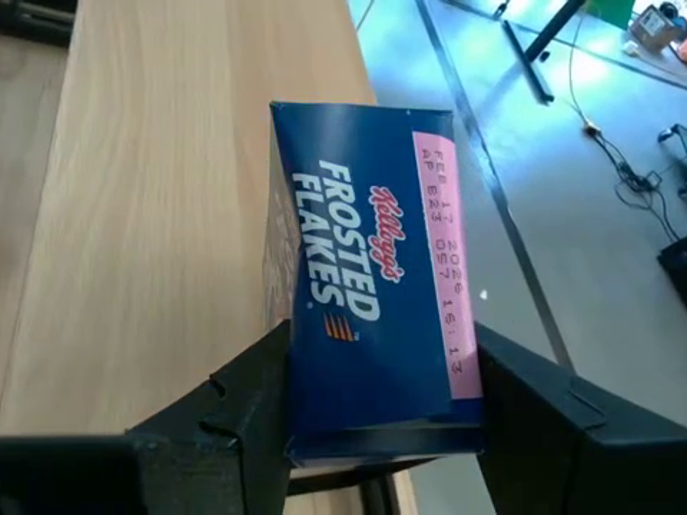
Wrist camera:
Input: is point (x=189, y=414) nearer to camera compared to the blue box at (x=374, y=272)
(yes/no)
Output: yes
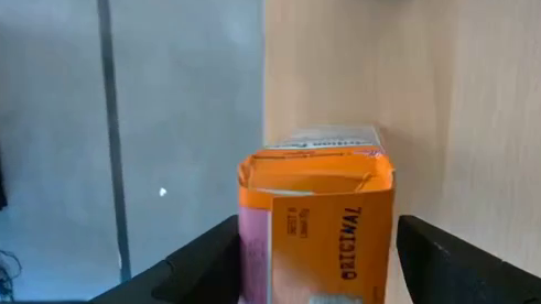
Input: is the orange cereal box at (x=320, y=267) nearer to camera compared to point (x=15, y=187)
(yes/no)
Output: yes
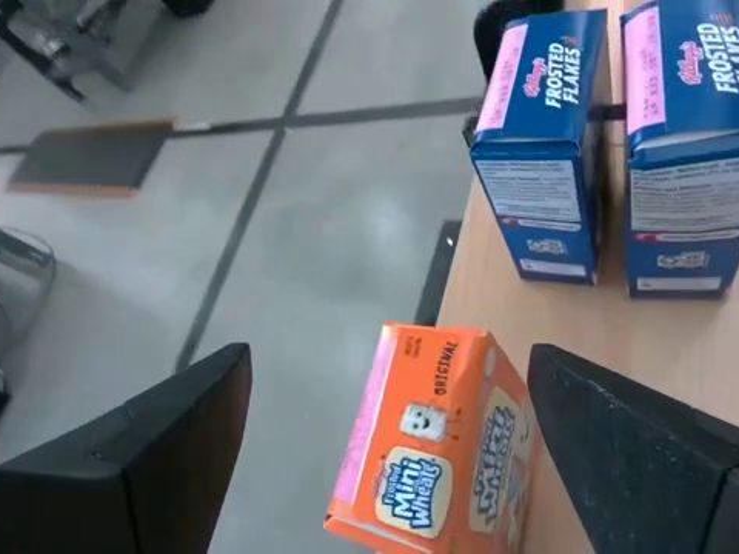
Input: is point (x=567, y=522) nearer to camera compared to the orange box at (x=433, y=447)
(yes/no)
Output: no
